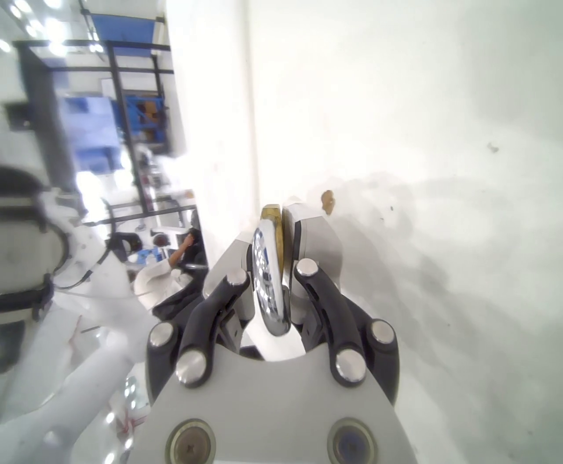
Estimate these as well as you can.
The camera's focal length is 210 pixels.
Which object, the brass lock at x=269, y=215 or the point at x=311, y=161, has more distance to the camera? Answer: the point at x=311, y=161
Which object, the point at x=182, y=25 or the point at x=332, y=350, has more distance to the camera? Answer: the point at x=182, y=25
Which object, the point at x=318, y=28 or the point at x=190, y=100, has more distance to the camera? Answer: the point at x=190, y=100
